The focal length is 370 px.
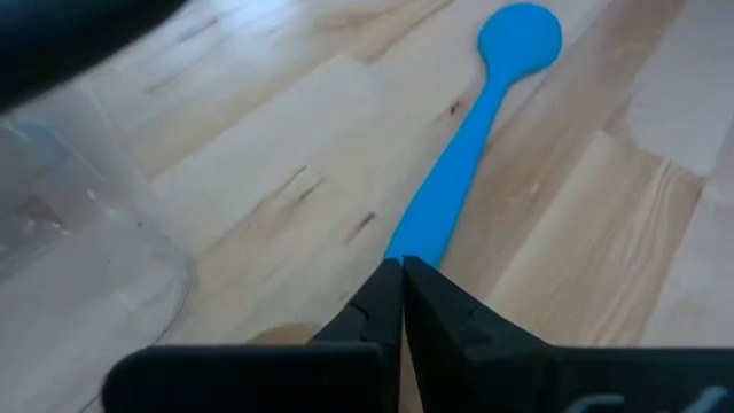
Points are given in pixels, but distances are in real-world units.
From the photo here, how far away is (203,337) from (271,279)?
0.089 feet

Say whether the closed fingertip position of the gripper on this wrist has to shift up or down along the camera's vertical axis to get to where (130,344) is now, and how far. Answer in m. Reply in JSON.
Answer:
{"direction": "down", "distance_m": 0.023}

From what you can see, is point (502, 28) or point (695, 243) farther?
point (502, 28)

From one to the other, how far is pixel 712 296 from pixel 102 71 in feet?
0.938

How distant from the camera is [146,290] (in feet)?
0.413

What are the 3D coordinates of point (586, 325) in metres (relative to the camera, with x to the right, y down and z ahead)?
(0.069, 0.036, 0.117)

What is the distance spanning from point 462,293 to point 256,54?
7.08 inches

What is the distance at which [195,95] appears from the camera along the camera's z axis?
18.3cm

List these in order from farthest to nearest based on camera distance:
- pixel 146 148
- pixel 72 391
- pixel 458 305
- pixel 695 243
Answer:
pixel 146 148 > pixel 695 243 > pixel 72 391 > pixel 458 305

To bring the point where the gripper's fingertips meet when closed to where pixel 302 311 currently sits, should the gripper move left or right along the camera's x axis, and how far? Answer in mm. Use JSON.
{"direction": "left", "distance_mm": 32}

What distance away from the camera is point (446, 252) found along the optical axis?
132 millimetres

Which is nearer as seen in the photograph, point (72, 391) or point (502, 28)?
point (72, 391)

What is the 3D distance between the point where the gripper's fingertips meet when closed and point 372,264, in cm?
2.3

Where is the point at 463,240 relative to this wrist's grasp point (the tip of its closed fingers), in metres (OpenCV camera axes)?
(0.024, -0.008, 0.025)

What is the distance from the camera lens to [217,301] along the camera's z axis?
123 mm

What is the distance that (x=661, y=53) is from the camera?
0.647 feet

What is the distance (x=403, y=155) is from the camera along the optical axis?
15.9 cm

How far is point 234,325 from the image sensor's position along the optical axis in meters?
0.119

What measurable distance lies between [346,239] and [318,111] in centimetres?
7.1

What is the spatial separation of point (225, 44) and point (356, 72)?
80mm

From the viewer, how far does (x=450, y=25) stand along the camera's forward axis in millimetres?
215

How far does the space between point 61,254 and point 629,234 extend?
0.683 feet

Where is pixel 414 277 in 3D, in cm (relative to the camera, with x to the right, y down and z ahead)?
(1.1, 1.6, 8.9)

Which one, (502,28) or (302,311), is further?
(502,28)

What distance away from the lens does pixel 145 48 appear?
207 mm

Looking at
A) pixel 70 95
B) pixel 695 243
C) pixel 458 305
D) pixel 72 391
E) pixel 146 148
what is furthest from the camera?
pixel 70 95

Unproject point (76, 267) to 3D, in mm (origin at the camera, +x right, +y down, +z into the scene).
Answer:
(-105, 21, 131)
